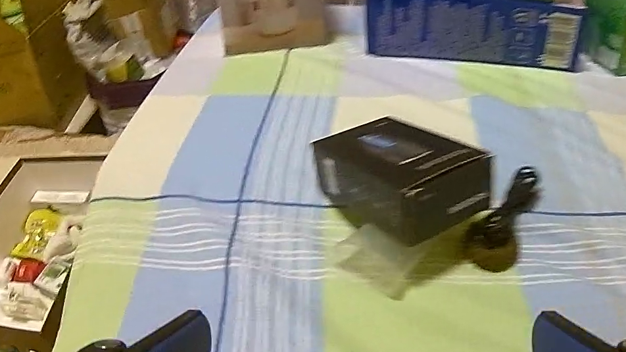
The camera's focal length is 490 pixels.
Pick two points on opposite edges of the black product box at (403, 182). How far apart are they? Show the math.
Actual size ~ 13.7 cm
Edges: (313, 150), (482, 210)
Size in pixels = sqrt((482 - 313)**2 + (210 - 150)**2) = 179 px
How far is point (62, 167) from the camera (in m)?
0.722
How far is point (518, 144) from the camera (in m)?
0.472
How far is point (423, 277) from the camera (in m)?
0.355
